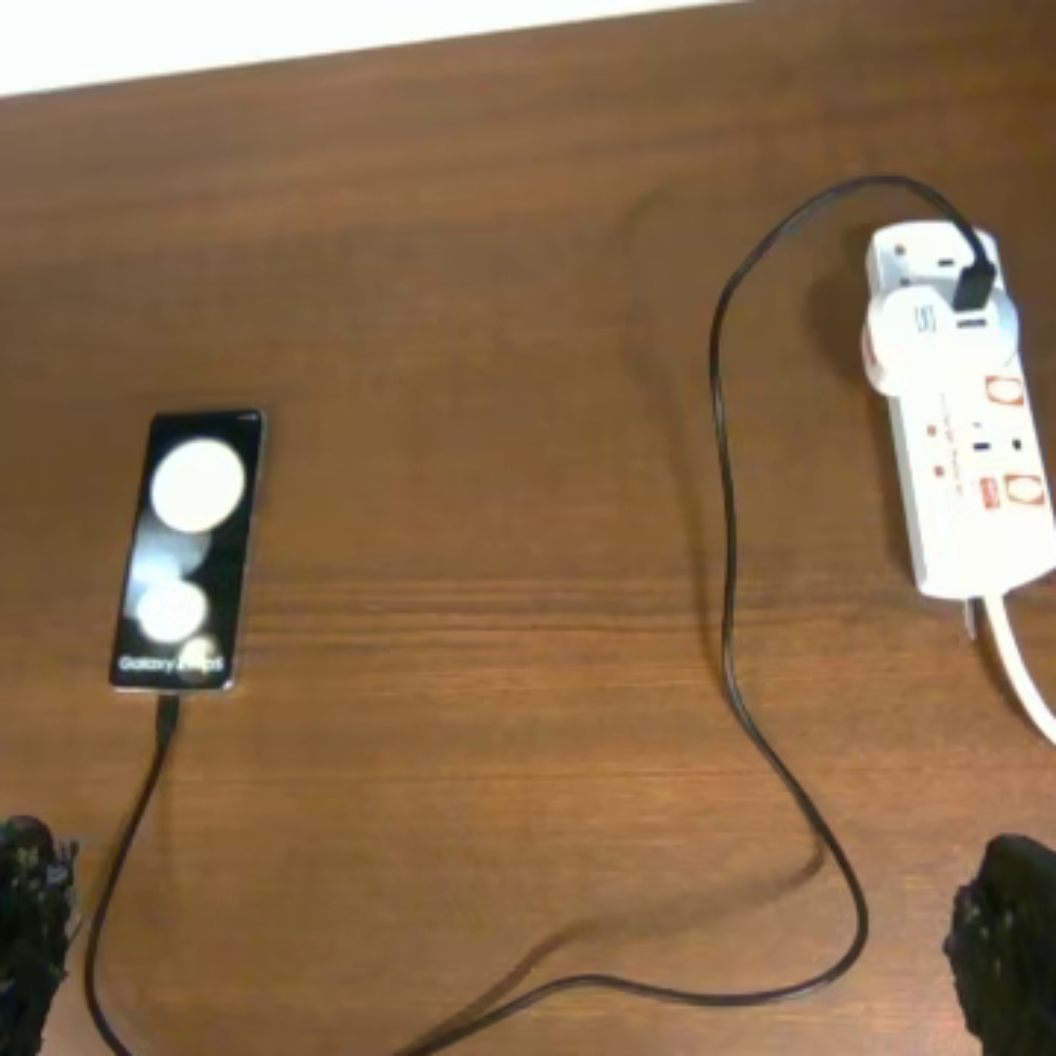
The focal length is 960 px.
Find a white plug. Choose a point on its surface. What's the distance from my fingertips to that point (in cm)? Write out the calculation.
Where the fingertips would meet: at (520, 876), depth ≈ 9.5 cm
White plug: at (937, 350), depth ≈ 46.3 cm
Ahead = object depth - fingertip depth = 46.3 - 9.5 = 36.8 cm
Right of the fingertips ≈ 20.3 cm
Down from the fingertips ≈ -12.1 cm
Total distance = √(ahead² + right² + down²) = √(36.8² + 20.3² + (-12.1)²) = 43.7 cm
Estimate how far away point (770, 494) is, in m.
0.507
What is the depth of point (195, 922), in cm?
47.0
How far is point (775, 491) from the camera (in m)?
0.508
